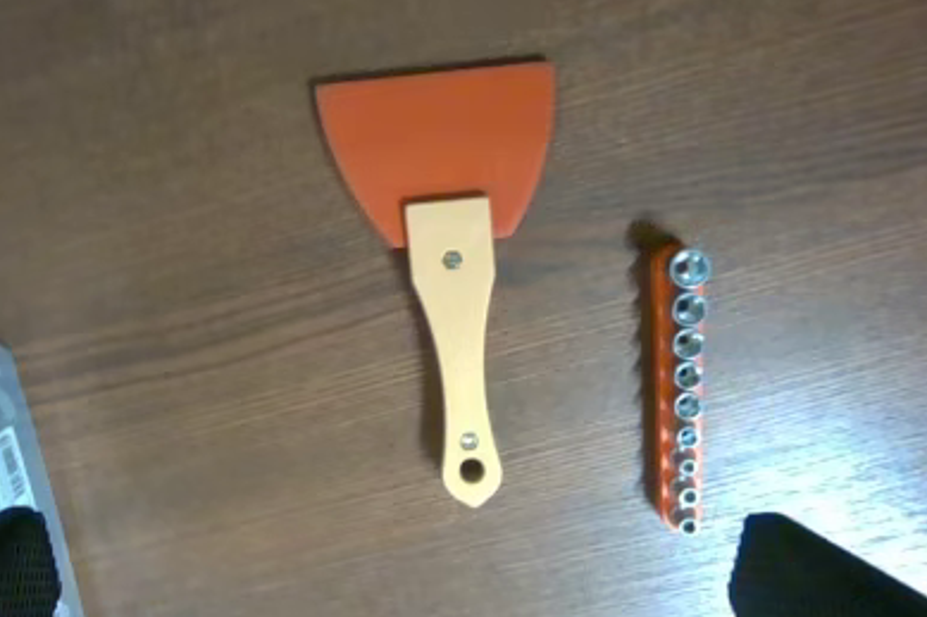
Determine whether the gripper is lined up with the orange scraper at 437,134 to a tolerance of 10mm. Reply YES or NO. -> NO
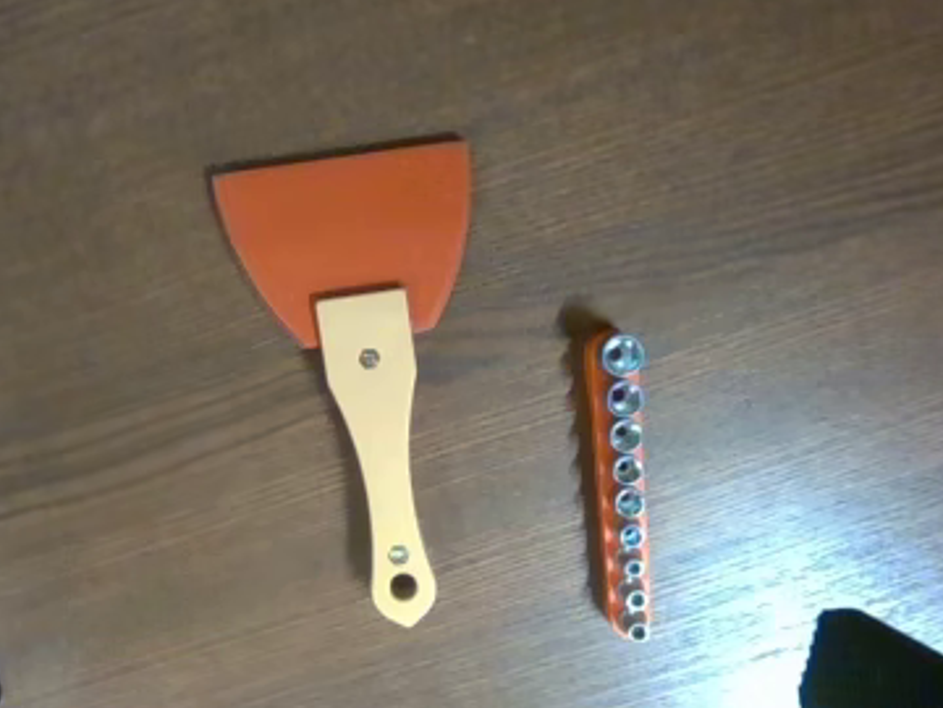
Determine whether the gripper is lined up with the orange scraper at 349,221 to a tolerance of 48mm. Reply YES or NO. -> YES
